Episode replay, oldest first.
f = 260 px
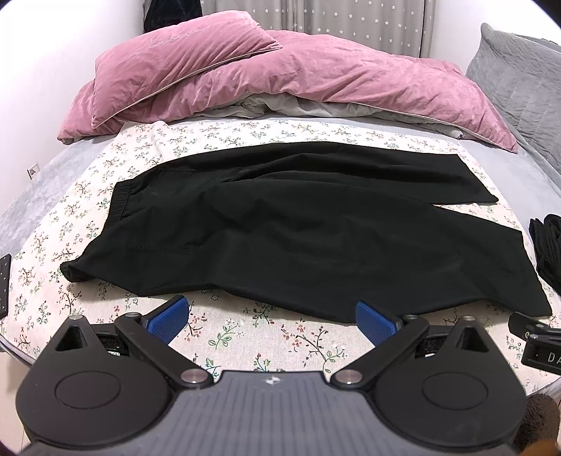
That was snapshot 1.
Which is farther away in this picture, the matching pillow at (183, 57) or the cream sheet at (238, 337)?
the matching pillow
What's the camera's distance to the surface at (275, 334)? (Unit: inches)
11.0 inches
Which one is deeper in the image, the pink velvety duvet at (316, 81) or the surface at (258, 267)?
the pink velvety duvet at (316, 81)
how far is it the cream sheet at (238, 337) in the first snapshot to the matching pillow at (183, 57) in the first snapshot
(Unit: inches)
30.7 inches
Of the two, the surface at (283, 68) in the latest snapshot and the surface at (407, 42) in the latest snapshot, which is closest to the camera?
the surface at (283, 68) in the latest snapshot
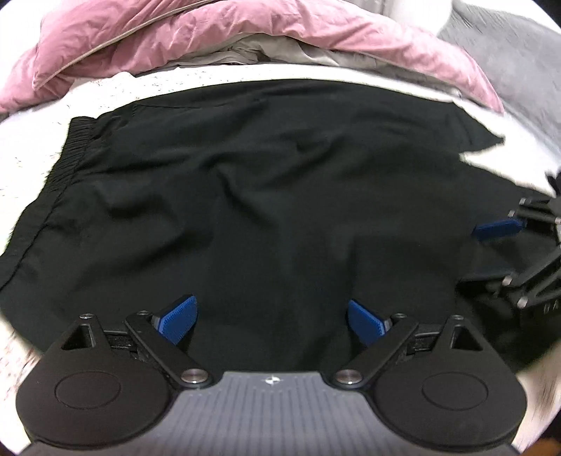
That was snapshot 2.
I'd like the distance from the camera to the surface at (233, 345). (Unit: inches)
4.8 inches
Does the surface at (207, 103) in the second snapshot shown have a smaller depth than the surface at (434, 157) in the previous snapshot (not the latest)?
yes
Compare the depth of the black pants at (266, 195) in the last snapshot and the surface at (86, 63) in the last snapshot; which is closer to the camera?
the black pants at (266, 195) in the last snapshot
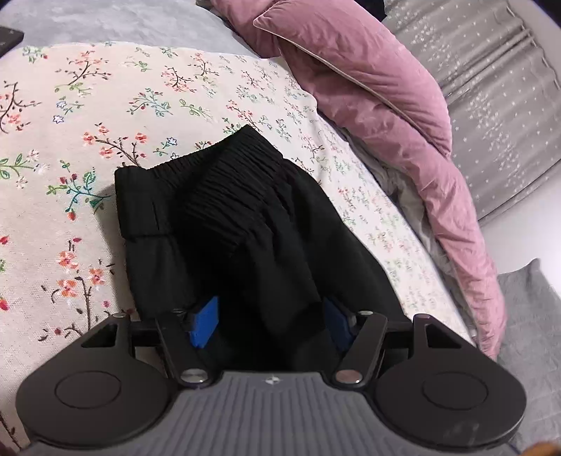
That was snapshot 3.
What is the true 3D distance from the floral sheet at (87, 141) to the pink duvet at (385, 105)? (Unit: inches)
25.7 inches
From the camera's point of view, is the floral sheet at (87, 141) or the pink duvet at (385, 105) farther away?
the pink duvet
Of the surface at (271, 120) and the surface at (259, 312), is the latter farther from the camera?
no
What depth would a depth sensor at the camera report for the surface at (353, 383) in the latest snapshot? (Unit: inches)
2.2 inches
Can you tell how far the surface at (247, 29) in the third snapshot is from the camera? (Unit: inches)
18.7 inches
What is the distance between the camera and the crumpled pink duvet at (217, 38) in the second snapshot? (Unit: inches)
17.6 inches
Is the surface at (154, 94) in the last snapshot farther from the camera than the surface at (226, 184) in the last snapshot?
yes
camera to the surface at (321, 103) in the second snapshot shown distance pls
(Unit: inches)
12.6 inches
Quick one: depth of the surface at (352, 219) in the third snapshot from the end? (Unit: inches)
13.7 inches
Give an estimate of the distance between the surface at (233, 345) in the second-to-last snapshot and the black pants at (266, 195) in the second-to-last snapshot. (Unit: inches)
3.9 inches
